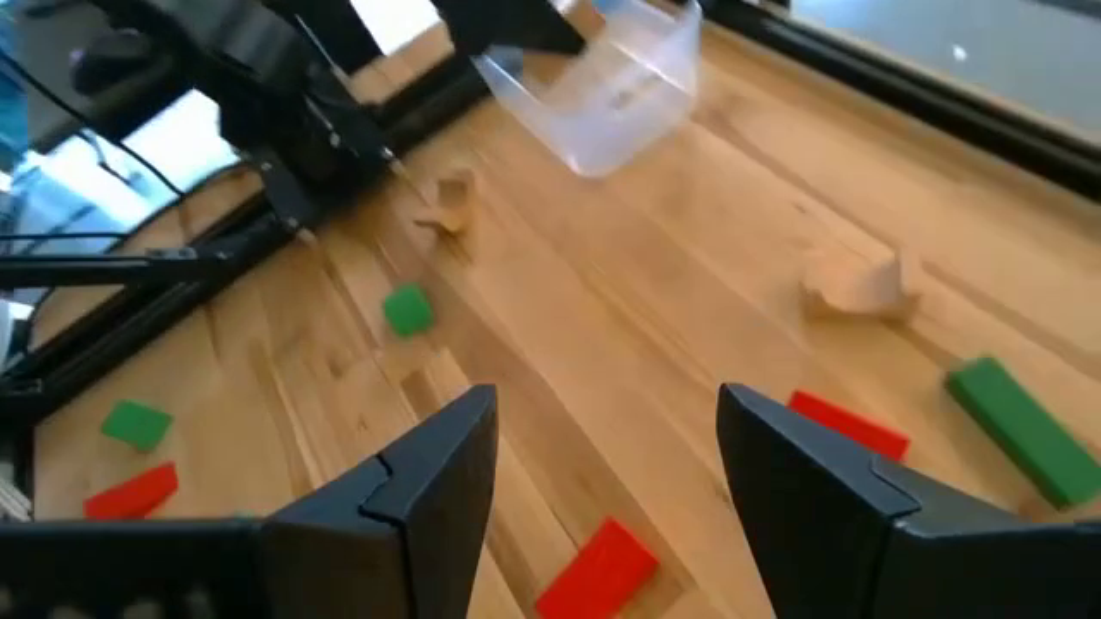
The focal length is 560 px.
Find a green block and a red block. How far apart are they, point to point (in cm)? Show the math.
Green block: at (1060, 466), depth ≈ 26.1 cm
Red block: at (613, 566), depth ≈ 28.3 cm
Gap in the image plane ≈ 21.6 cm
Depth gap = 28.3 - 26.1 = 2.2 cm
Distance = √(gap in the image plane² + depth gap²) = √(21.6² + 2.2²) = 21.7 cm
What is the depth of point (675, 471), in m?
0.326
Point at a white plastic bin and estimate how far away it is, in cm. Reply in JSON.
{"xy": [621, 97], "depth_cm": 40.3}
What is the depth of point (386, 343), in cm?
44.1
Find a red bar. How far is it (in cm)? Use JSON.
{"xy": [131, 499], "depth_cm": 42.2}
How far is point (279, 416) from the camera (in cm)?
43.6
